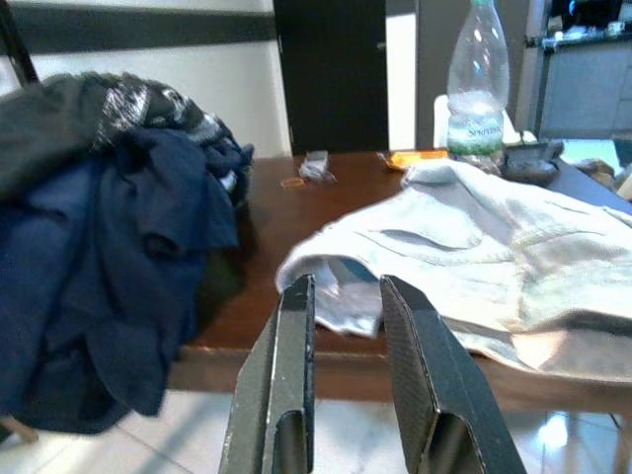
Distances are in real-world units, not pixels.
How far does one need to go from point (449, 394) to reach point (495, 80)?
566 mm

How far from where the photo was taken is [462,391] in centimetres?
7.0

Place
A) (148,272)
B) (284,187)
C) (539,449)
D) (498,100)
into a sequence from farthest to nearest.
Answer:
(539,449) → (284,187) → (498,100) → (148,272)

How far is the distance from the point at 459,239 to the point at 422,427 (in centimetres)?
35.0

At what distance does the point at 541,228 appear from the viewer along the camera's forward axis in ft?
1.07

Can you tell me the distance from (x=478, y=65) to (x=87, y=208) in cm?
49.9

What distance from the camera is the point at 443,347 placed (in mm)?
79

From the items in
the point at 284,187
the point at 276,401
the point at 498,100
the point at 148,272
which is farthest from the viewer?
the point at 284,187

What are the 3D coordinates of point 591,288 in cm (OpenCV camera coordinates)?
(18.2, 3.7, 26.3)

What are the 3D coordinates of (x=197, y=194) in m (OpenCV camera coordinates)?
(-0.112, -0.037, 0.384)

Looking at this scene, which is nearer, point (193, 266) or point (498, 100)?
point (193, 266)

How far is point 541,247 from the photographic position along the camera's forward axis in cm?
32.2

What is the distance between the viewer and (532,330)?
287 millimetres

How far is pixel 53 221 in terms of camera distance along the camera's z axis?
32.3 centimetres

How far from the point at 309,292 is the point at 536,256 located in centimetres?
29.1

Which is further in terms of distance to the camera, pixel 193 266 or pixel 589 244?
pixel 193 266

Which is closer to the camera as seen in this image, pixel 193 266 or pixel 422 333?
pixel 422 333

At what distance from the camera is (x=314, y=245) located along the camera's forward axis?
1.177ft

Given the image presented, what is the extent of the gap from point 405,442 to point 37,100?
46.6 cm

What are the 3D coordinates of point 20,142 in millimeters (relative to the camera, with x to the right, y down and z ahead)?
(-256, -79, 349)

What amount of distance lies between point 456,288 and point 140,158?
326mm

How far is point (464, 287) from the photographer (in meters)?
0.34

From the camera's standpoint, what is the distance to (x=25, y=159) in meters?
0.34
